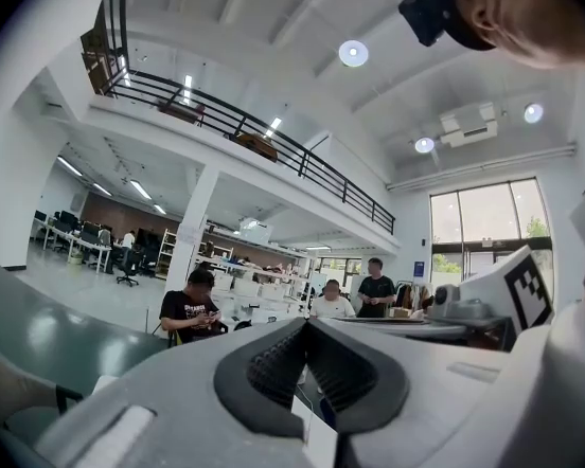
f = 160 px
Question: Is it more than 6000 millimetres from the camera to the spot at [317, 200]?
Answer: no

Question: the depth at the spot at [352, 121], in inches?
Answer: approx. 162.1 inches

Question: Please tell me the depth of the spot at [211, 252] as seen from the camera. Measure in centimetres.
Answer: approx. 205.8 centimetres

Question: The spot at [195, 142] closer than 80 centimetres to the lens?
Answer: no

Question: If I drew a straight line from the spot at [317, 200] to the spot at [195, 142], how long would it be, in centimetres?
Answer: approx. 215.7 centimetres

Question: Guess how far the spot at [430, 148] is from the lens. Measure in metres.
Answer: approx. 3.072 metres

